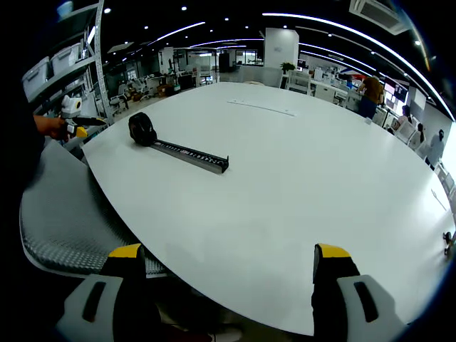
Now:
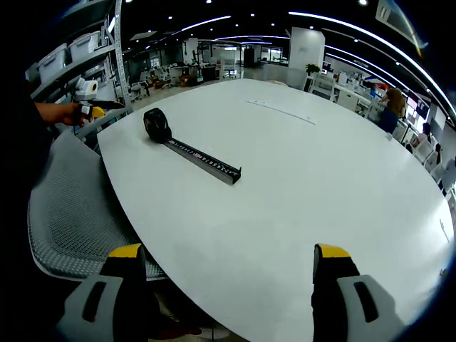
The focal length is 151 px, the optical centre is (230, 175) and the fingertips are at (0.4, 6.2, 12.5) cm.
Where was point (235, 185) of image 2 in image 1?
[224, 173]
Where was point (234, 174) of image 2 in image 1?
[222, 164]
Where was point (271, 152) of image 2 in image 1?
[256, 142]
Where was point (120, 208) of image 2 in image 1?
[113, 211]
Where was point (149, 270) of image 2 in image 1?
[149, 266]
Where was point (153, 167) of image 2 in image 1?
[141, 167]
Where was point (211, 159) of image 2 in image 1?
[199, 154]
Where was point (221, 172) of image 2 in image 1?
[209, 163]
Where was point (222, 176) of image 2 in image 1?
[211, 167]
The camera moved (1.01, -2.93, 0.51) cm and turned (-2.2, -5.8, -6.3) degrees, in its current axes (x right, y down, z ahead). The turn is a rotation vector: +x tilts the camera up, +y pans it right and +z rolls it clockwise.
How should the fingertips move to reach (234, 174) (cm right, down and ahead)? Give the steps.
Match in image 1: (222, 164)
Lens distortion: small
Without the rotation = (222, 164) rotated by (2.2, 5.8, 6.3) degrees = (239, 158)
Disparity in y = 158 - 174 = -16 px
Pixels from centre = 158 - 175 = -17 px
Depth = (focal length * move down - pixels from centre * move ahead) / disparity = (151 * (-2.93) - (-17) * 0.51) / (-16) = (-442.43 - (-8.67)) / (-16) = -433.76 / (-16) = 27.1 cm
Right of the camera = (x - centre x) * depth / focal length = (234 - 230) * 27.1 / 151 = 0.7 cm
Down from the camera = (y - centre y) * depth / focal length = (174 - 175) * 27.1 / 151 = -0.2 cm
Offset = (right, down, depth) - fingertips = (0.7, -0.2, 27.1) - (0.4, 6.2, 12.5) = (0.3, -6.4, 14.6) cm
If I closed now, would that point be between the fingertips? no
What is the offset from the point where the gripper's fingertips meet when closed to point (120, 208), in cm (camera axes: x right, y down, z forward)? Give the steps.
Match in image 1: (113, 211)
Lens distortion: too large to triangulate
Depth: about 23.6 cm
Right of the camera: about -22.1 cm
Down from the camera: about 6.5 cm
Offset = (right, down, depth) - fingertips = (-22.1, 6.5, 23.6) - (0.4, 6.2, 12.5) = (-22.5, 0.3, 11.1) cm
If I closed now, would that point be between the fingertips? no
